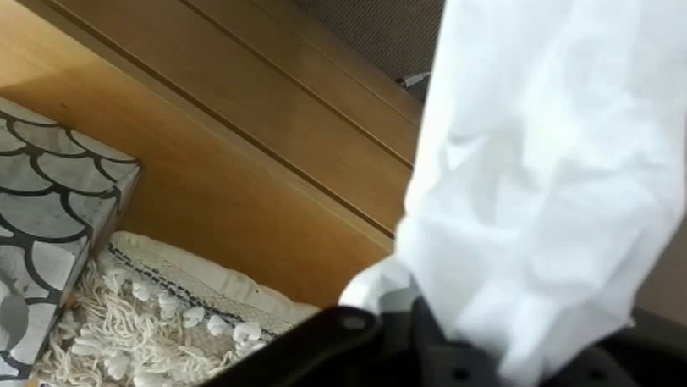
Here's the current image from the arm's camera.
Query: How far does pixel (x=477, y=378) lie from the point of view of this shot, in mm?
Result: ~96 millimeters
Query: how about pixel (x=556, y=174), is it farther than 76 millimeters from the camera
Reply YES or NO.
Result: YES
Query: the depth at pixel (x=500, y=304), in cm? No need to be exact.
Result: ~11 centimeters
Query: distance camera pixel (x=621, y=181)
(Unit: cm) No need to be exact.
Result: ~10 centimeters
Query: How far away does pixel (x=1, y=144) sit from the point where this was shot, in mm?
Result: ~355 millimeters
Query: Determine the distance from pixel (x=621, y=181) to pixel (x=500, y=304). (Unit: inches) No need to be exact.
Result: ~1 inch
